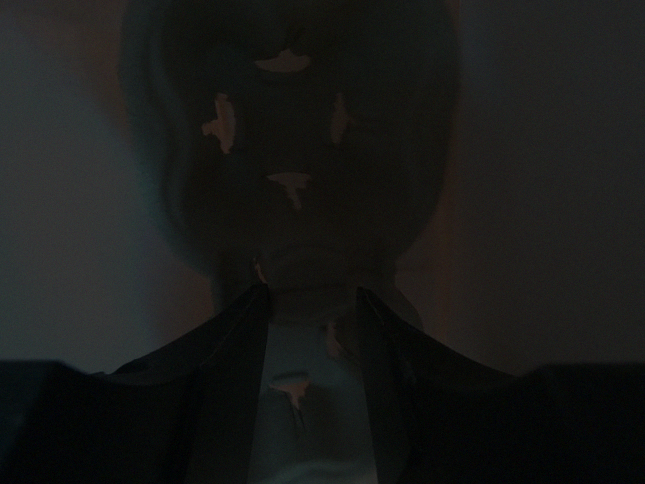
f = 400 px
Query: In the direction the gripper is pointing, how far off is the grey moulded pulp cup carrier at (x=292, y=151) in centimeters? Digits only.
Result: 4.7
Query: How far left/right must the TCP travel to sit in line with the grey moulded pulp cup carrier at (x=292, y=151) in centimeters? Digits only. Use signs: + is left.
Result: 0.8
